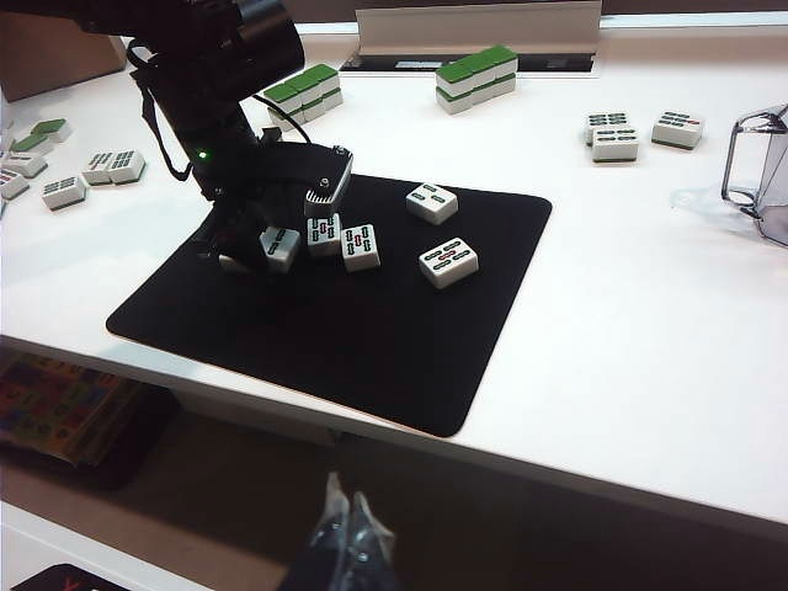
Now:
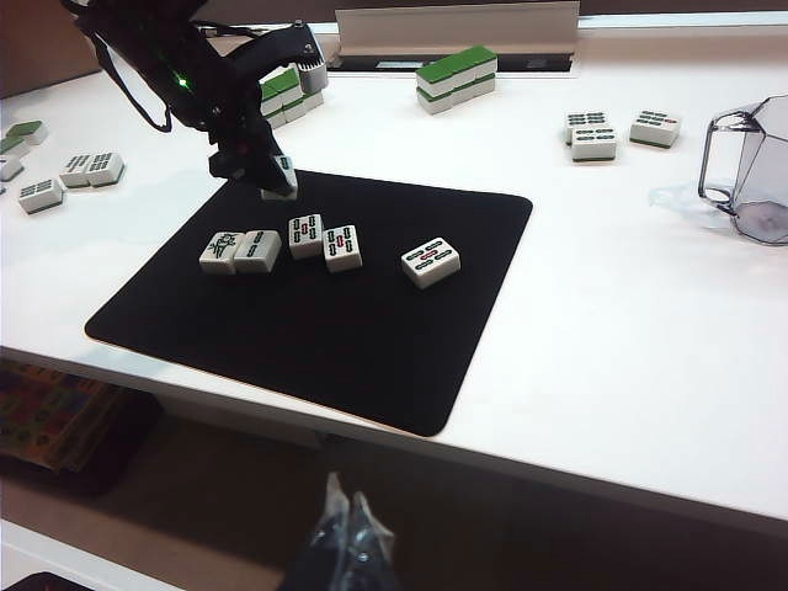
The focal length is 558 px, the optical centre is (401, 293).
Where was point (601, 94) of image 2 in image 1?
[622, 94]
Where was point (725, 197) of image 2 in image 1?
[749, 200]
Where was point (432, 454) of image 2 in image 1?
[447, 455]
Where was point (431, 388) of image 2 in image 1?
[449, 388]
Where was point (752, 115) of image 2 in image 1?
[779, 116]
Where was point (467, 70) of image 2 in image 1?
[487, 70]
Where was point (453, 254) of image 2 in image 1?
[471, 254]
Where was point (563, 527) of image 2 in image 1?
[577, 531]
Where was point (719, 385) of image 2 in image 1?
[742, 390]
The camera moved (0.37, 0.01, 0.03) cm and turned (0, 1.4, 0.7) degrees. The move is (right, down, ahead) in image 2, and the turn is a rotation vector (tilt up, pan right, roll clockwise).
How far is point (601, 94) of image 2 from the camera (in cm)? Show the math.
In image 1: (622, 94)
Lens distortion: small
With the camera's turn undone = (622, 94) rotated by (0, -1.4, -0.7) degrees = (604, 93)
Parallax in x = 604 - 601 = 3 px, too small to triangulate
Depth ≈ 70.3 cm
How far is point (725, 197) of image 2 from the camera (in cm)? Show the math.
In image 1: (749, 200)
Lens distortion: small
With the camera's turn undone = (749, 200) rotated by (0, -1.4, -0.7) degrees = (729, 197)
Parallax in x = 729 - 725 = 4 px, too small to triangulate
Depth ≈ 52.9 cm
